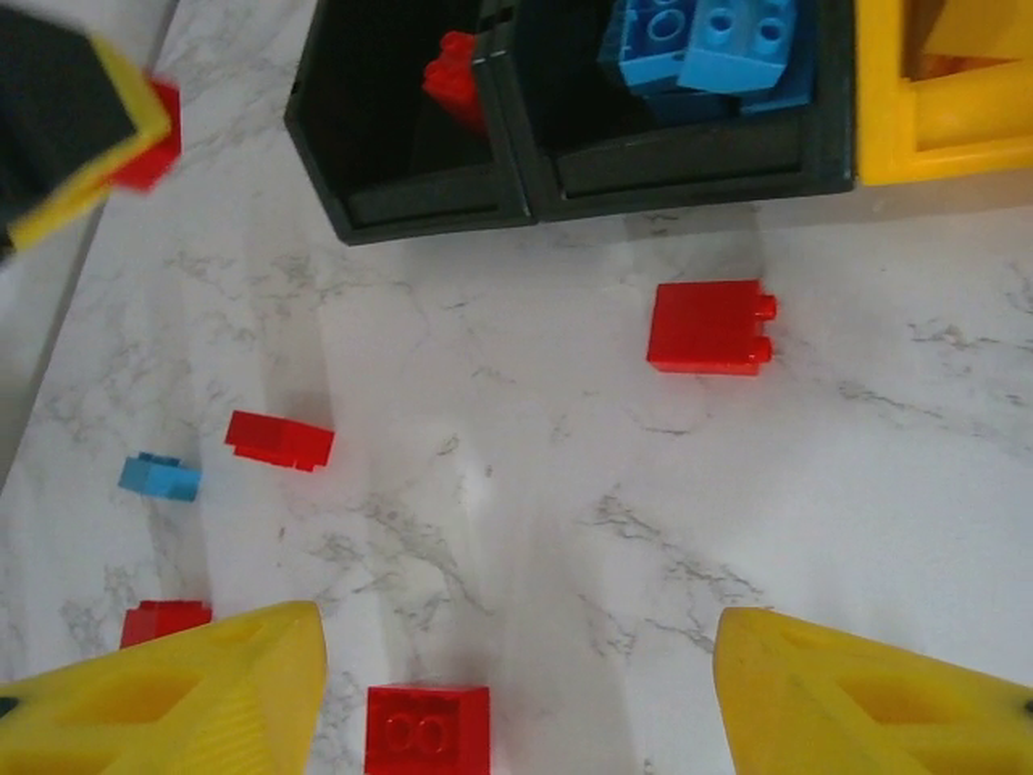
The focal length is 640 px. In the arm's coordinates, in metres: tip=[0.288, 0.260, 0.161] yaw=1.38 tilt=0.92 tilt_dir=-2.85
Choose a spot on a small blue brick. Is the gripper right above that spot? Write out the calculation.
Small blue brick: at (794, 89)
Spot straight below the gripper: (752, 631)
Offset right in the picture: about 0.044 m
Offset up in the picture: about 0.171 m
Picture right, in the arm's axes = (cos(yaw), sin(yaw)) = (cos(1.38), sin(1.38)) = (0.190, 0.982)
Picture up, in the arm's axes = (-sin(yaw), cos(yaw)) = (-0.982, 0.190)
Move = offset right * picture right + offset up * picture up = 0.044 * (0.190, 0.982) + 0.171 * (-0.982, 0.190) = (-0.160, 0.076) m
New position = tip + move = (0.288, 0.260) + (-0.160, 0.076) = (0.128, 0.336) m
Distance to move = sqrt((-0.160)^2 + 0.076^2) = 0.177 m
Lined up (within 0.02 m)? 0.177 >= 0.02, so no
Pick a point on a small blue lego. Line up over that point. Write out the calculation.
Small blue lego: at (740, 41)
Spot straight below the gripper: (752, 631)
Offset right in the picture: about 0.033 m
Offset up in the picture: about 0.177 m
Picture right, in the arm's axes = (cos(yaw), sin(yaw)) = (cos(1.38), sin(1.38)) = (0.190, 0.982)
Picture up, in the arm's axes = (-sin(yaw), cos(yaw)) = (-0.982, 0.190)
Move = offset right * picture right + offset up * picture up = 0.033 * (0.190, 0.982) + 0.177 * (-0.982, 0.190) = (-0.168, 0.066) m
New position = tip + move = (0.288, 0.260) + (-0.168, 0.066) = (0.120, 0.326) m
Distance to move = sqrt((-0.168)^2 + 0.066^2) = 0.180 m
Lined up before the move (within 0.02 m)? 0.180 >= 0.02, so no
